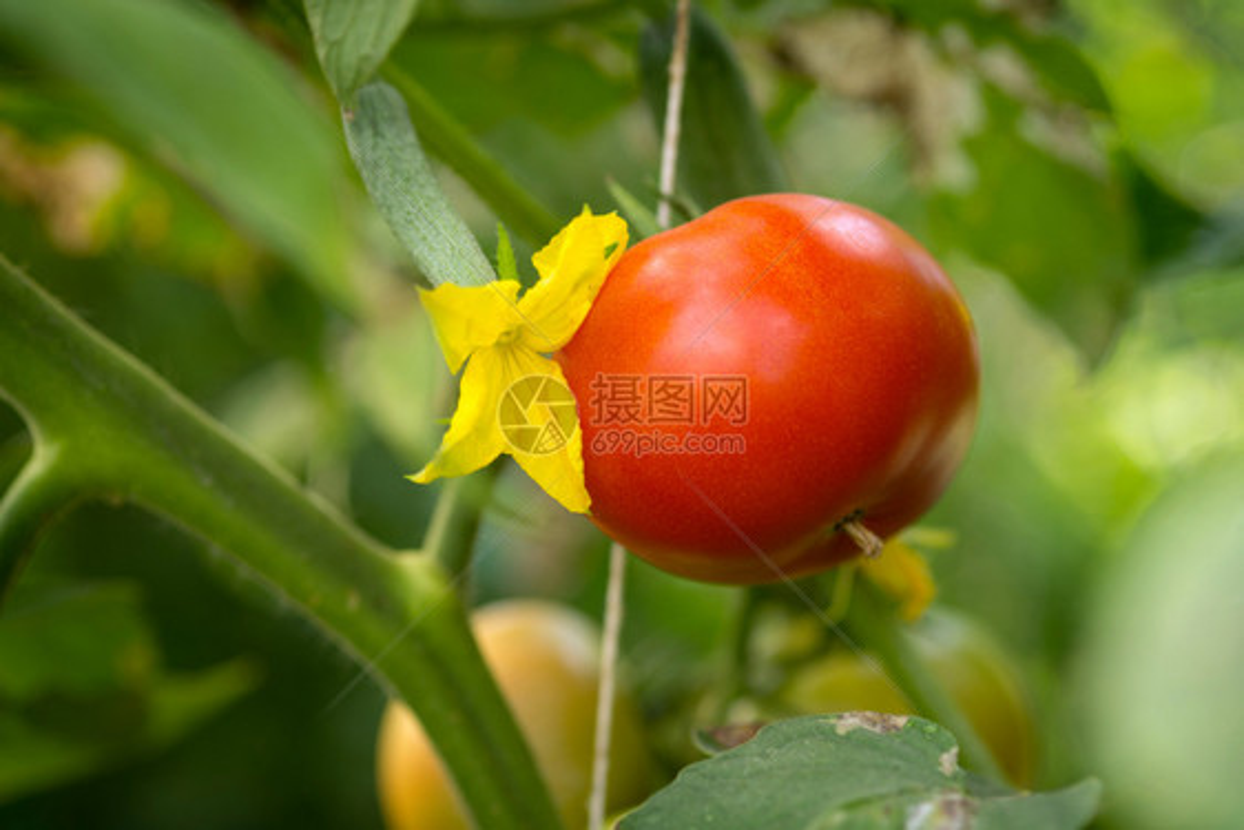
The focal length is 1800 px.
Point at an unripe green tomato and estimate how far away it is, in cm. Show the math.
Pixel: (950, 669)
Endpoints: (800, 669), (1028, 702)
Size in pixels = sqrt((1028 - 800)^2 + (702 - 669)^2) = 230 px
Physical size ≈ 5.1 cm
Distance from the camera = focal length * physical size / size in pixels = 1800 * 5.1 / 230 = 39.9 cm
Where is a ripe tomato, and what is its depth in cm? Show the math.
Pixel: (769, 390)
Endpoints: (587, 483), (955, 293)
Size in pixels = sqrt((955 - 587)^2 + (483 - 293)^2) = 414 px
Physical size ≈ 5.8 cm
Distance from the camera = focal length * physical size / size in pixels = 1800 * 5.8 / 414 = 25.2 cm
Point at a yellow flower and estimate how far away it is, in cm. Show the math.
Pixel: (521, 364)
Endpoints: (488, 463), (585, 209)
Size in pixels = sqrt((585 - 488)^2 + (463 - 209)^2) = 272 px
Physical size ≈ 3.7 cm
Distance from the camera = focal length * physical size / size in pixels = 1800 * 3.7 / 272 = 24.5 cm
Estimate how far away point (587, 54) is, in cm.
43.1
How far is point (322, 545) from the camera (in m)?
0.306
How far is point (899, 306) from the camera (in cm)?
25.6
